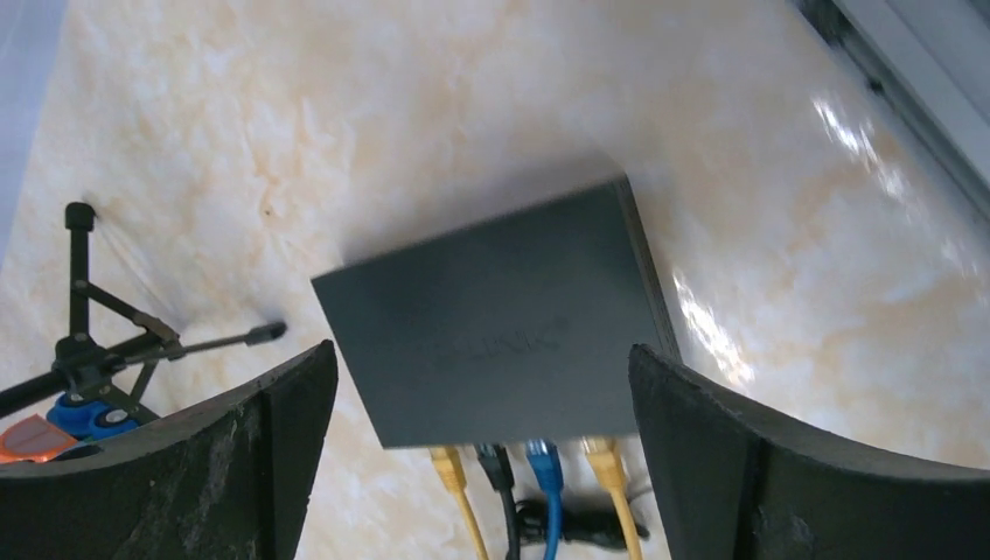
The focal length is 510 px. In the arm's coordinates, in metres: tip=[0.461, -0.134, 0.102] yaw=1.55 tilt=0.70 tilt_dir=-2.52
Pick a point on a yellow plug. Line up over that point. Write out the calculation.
Yellow plug: at (445, 455)
Going straight down, the gripper lands at: (550, 293)
Gap right in the picture ≈ -0.056 m
Gap up in the picture ≈ -0.102 m
Picture right, in the arm's axes = (cos(yaw), sin(yaw)) = (cos(1.55), sin(1.55)) = (0.021, 1.000)
Picture up, in the arm's axes = (-sin(yaw), cos(yaw)) = (-1.000, 0.021)
Move = gap right · picture right + gap up · picture up = -0.056 · (0.021, 1.000) + (-0.102) · (-1.000, 0.021) = (0.101, -0.058) m
New position = tip + move = (0.461, -0.134) + (0.101, -0.058) = (0.562, -0.192) m
Length of the move = √(0.101² + (-0.058)²) = 0.116 m
Lined up before the move (within 0.02 m)? 0.116 ≥ 0.02, so no
